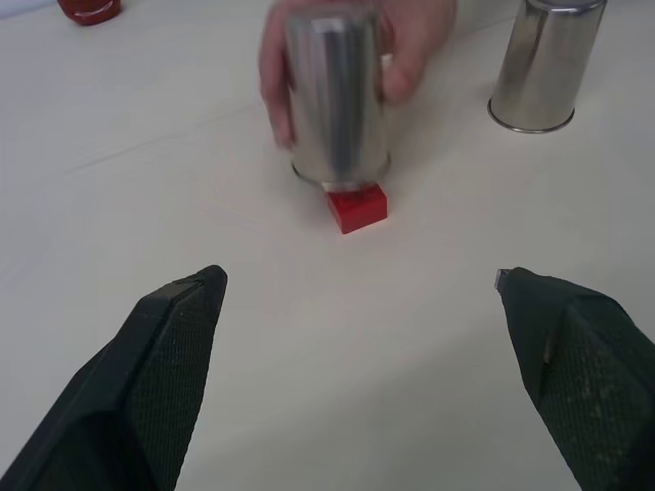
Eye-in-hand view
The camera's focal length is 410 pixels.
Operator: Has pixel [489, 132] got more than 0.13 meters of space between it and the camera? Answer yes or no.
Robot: Yes
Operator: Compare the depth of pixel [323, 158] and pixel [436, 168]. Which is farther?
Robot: Pixel [436, 168]
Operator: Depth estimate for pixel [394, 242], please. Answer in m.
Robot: Roughly 0.249 meters
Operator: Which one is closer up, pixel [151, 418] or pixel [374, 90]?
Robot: Pixel [151, 418]
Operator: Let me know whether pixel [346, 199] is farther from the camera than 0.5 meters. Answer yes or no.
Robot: No
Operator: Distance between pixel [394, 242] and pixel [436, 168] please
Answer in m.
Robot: Roughly 0.070 meters
